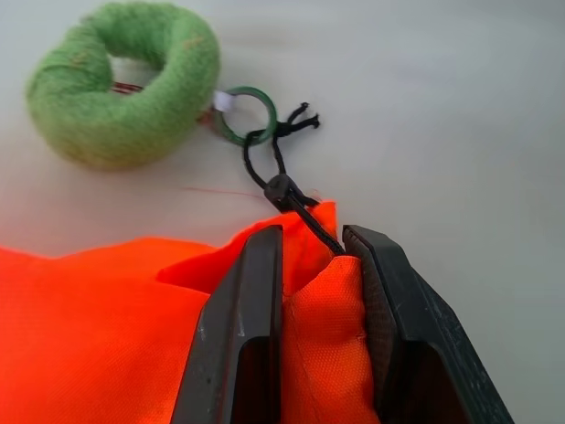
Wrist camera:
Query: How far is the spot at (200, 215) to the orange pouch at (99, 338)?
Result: 0.048 m
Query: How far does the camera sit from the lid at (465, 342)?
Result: No lid in view, so I can't say.
